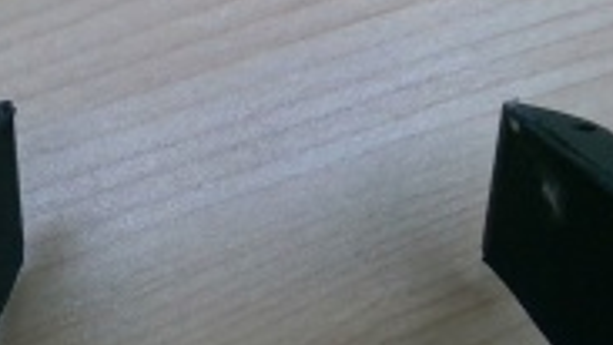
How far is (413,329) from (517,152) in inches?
1.32

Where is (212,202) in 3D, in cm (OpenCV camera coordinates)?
(-1.5, 0.5, 11.4)

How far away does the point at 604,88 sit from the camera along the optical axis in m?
0.134

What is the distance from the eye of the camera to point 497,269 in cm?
11.4

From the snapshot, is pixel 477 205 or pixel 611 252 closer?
pixel 611 252

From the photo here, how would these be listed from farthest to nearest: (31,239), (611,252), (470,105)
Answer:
(470,105) → (31,239) → (611,252)

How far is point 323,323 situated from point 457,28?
59mm

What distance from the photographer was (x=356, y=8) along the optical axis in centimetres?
13.3

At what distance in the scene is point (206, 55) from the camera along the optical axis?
124 mm

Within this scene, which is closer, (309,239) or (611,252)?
(611,252)

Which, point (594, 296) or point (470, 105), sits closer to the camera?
point (594, 296)

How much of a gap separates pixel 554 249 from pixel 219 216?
1.92 inches

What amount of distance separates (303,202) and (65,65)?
47 mm

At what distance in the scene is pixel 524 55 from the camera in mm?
134

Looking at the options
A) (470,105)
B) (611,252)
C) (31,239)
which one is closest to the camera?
(611,252)

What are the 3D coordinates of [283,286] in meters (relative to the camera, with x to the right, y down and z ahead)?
(-0.004, 0.017, 0.111)

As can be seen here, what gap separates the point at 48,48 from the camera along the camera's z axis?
0.395 feet

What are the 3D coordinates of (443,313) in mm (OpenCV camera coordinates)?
(19, 20, 114)

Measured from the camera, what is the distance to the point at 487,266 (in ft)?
0.381

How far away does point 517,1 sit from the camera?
13.9 centimetres

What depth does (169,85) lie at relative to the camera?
121 millimetres
